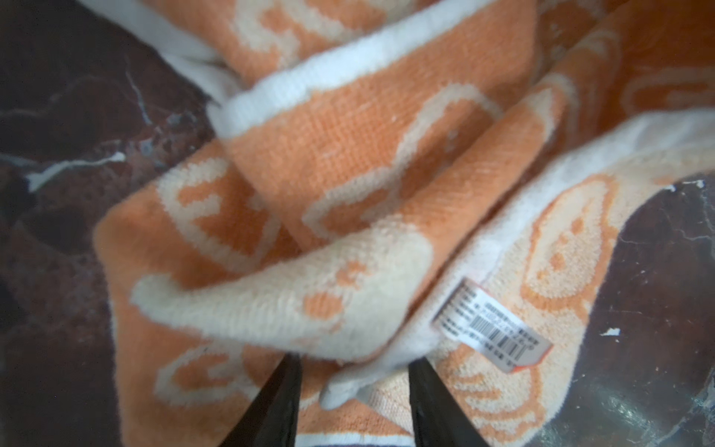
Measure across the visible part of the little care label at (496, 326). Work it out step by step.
Physical size ≈ 1.6 cm
Edges: (477, 351), (509, 311)
Size in pixels = sqrt((509 - 477)^2 + (351 - 311)^2) = 51 px
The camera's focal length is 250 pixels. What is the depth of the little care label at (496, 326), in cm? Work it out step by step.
Distance from the camera = focal length * physical size / size in pixels = 250 * 1.6 / 51 = 7.8 cm
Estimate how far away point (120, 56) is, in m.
0.072
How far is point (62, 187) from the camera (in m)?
0.075
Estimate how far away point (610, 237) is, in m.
0.098
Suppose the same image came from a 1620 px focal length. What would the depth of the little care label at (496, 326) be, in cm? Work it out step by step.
Distance from the camera = focal length * physical size / size in pixels = 1620 * 1.6 / 51 = 50.8 cm
